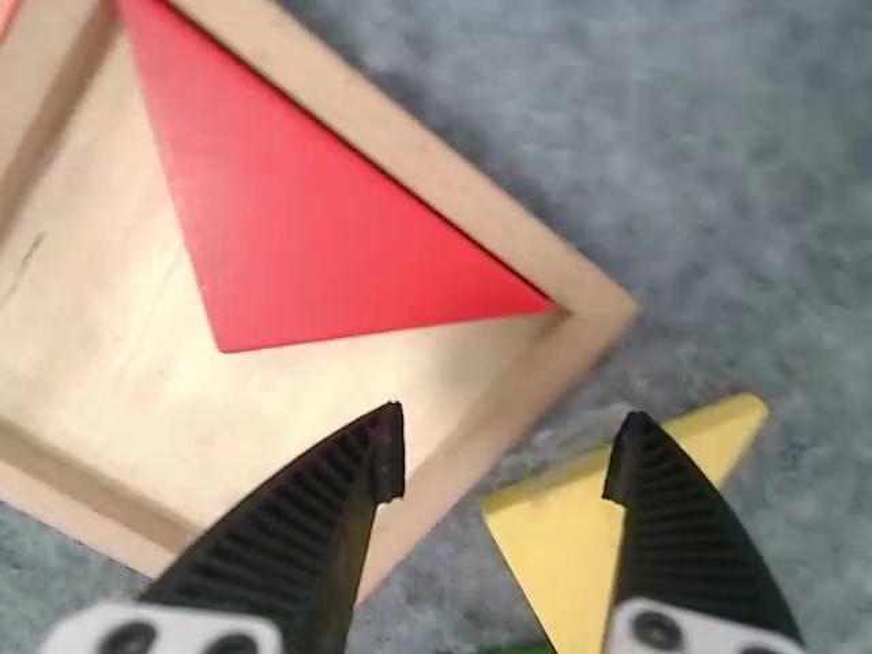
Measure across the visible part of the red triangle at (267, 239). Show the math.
Actual span ≈ 4.4 cm
Edge pixels: (209, 316), (343, 142)
Span in pixels = √((343 − 209)² + (316 − 142)²) = 220 px
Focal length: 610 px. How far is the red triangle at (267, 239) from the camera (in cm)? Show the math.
Depth = focal length × actual span ÷ span in pixels = 610 × 4.4 ÷ 220 = 12.2 cm
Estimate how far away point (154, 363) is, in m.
0.136
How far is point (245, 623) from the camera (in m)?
0.072
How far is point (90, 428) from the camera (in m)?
0.141
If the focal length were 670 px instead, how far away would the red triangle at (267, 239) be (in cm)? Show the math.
Depth = focal length × actual span ÷ span in pixels = 670 × 4.4 ÷ 220 = 13.4 cm
